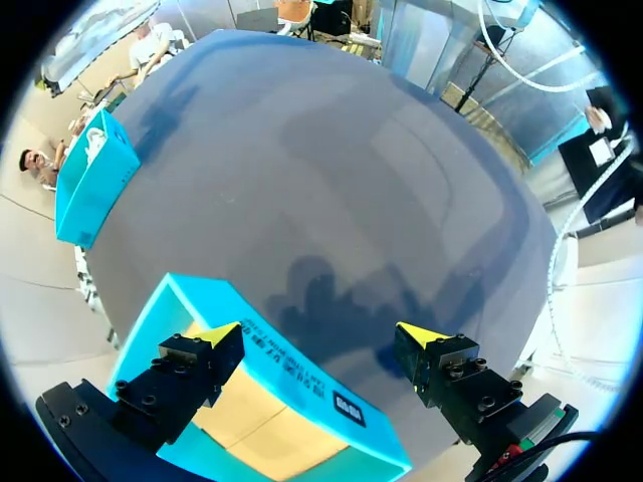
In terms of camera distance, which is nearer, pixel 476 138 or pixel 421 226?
pixel 421 226

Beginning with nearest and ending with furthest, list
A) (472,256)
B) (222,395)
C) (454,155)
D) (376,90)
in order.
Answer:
1. (222,395)
2. (472,256)
3. (454,155)
4. (376,90)

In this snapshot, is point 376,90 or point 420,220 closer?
point 420,220

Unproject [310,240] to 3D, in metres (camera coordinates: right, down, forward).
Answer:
(-0.014, -0.008, 0.328)

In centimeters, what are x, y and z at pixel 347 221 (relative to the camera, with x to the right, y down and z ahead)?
(4.3, -3.9, 33.3)

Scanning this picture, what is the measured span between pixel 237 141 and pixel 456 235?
1.502 feet

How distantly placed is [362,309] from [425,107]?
1.561 feet

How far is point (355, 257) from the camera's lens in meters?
0.32

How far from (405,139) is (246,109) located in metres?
0.35

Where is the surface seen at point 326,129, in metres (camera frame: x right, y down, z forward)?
(0.012, -0.228, 0.370)

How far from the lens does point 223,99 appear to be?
0.40m

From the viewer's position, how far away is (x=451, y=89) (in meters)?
1.20

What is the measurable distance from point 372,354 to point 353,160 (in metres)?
0.33

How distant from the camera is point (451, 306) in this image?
303 millimetres

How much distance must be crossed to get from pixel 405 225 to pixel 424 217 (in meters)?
0.04

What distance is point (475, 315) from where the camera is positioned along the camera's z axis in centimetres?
29.8

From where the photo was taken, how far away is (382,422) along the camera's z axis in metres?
0.23

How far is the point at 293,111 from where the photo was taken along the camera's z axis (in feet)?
1.25

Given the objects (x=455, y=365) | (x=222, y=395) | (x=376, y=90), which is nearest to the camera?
(x=455, y=365)

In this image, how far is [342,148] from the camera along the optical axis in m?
0.36

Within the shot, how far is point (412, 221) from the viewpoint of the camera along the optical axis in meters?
0.33

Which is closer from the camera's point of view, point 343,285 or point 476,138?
point 343,285

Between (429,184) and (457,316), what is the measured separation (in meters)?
0.24
